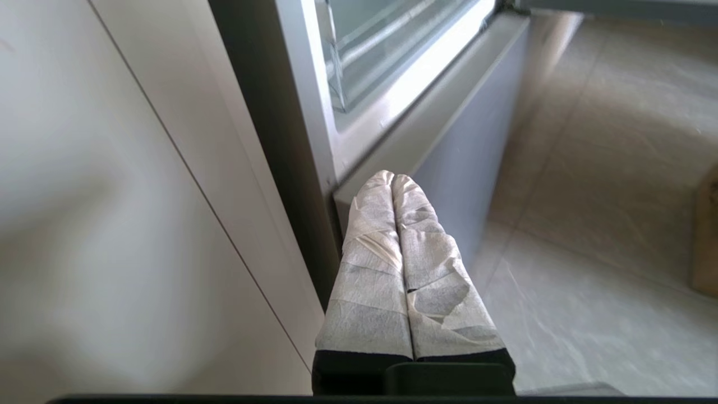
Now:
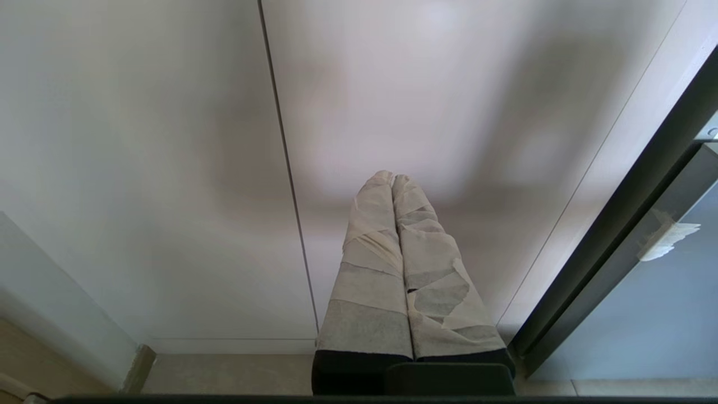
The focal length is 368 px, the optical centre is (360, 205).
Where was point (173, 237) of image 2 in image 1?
out of view
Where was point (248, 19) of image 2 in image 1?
out of view
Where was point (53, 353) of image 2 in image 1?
out of view
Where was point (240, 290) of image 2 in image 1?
out of view
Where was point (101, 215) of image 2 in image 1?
out of view
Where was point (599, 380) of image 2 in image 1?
[534, 335]
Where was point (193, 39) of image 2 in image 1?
out of view
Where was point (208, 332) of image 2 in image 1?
out of view
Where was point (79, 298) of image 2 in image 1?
out of view
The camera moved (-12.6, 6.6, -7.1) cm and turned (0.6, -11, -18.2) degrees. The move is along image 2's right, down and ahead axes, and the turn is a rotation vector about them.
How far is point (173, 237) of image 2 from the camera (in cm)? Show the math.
In image 1: out of view, so can't triangulate
Depth by eye ≈ 65.7 cm
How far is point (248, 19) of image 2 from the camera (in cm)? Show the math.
In image 1: out of view, so can't triangulate
Depth by eye ≈ 39.2 cm
